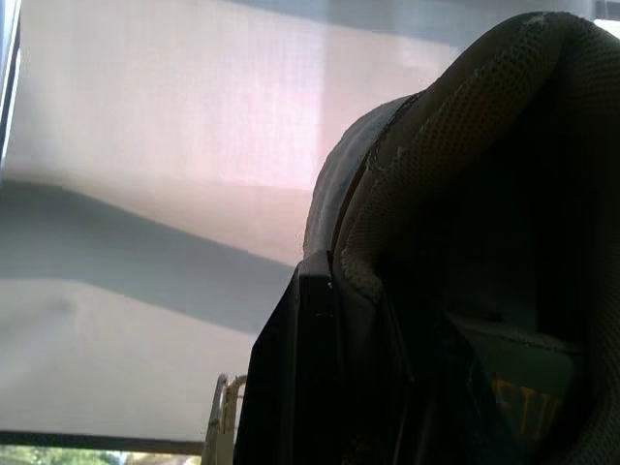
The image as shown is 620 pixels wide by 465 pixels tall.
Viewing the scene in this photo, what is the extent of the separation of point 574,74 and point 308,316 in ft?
0.22

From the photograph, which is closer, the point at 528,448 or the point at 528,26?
the point at 528,26

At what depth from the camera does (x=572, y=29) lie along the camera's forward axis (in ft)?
0.22

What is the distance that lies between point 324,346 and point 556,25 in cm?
6.9

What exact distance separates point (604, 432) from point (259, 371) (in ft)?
0.27

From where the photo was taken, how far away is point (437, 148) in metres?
0.07

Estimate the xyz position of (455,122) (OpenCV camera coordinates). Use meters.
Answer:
(0.025, -0.019, 0.066)

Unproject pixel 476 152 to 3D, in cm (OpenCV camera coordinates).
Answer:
(3.0, -1.4, 7.0)

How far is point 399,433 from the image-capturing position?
2.52 inches

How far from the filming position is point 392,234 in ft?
0.26

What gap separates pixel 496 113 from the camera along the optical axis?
67mm

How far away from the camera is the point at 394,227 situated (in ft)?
0.25

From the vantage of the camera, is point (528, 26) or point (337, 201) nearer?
point (528, 26)

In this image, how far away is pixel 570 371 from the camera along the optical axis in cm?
8.9

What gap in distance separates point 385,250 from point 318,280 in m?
0.02

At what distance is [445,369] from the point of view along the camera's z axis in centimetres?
6.3

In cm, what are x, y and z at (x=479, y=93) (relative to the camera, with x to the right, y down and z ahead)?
(2.9, -2.4, 6.5)

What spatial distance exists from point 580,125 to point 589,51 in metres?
0.01

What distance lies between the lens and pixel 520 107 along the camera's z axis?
0.07 metres
